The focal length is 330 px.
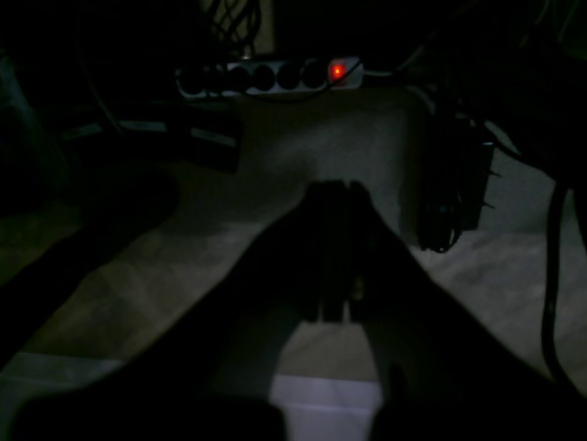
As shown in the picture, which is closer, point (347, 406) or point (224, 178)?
point (224, 178)

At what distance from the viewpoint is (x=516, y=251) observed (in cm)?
66.5

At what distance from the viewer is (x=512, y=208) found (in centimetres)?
62.2

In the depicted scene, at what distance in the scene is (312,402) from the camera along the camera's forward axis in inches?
36.14

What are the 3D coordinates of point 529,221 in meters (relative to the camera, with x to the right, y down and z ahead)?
(0.481, 0.001, 0.627)

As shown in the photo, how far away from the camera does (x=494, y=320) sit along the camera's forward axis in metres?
0.766

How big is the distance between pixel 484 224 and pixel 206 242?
23.59 inches

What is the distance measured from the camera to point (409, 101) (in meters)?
0.531

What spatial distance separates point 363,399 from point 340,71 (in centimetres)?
84.0

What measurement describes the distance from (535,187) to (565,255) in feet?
0.597

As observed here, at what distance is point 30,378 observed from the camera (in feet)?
3.440

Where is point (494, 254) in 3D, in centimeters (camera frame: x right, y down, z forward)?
(43.7, 7.3, 67.8)

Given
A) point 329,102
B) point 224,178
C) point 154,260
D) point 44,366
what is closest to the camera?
point 329,102

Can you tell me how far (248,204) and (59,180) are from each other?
0.376m

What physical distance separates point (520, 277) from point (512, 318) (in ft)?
0.410

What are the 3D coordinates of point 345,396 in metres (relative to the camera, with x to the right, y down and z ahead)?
(0.147, 0.490, 0.909)

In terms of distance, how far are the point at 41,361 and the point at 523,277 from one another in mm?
1287

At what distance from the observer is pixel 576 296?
69.4cm

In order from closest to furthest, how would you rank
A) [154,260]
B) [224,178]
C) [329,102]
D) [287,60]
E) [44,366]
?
[287,60] → [329,102] → [224,178] → [154,260] → [44,366]

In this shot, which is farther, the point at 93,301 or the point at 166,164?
the point at 93,301

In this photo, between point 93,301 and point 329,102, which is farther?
point 93,301

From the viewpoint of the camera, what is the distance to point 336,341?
840 millimetres

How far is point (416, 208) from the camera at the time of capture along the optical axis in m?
0.620
